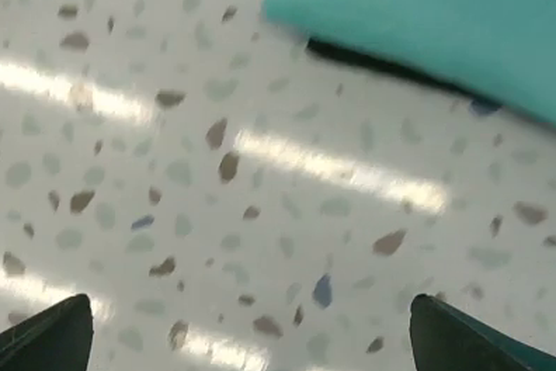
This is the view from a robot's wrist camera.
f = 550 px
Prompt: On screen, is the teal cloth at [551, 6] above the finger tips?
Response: Yes.

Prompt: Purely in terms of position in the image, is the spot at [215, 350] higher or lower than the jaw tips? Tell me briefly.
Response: The spot at [215, 350] is lower in the image.

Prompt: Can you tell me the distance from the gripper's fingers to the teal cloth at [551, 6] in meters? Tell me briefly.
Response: Estimated at 0.285 m.

